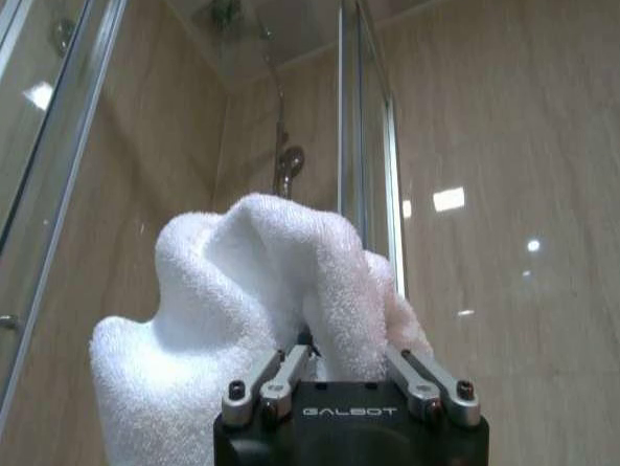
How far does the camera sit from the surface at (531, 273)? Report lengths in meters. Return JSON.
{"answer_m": 0.729}
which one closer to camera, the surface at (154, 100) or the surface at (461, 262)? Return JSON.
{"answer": "surface at (461, 262)"}
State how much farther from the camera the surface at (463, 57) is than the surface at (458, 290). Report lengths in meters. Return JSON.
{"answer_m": 0.184}
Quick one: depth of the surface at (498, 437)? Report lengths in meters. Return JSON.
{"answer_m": 0.665}
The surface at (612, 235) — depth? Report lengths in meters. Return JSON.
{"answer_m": 0.686}
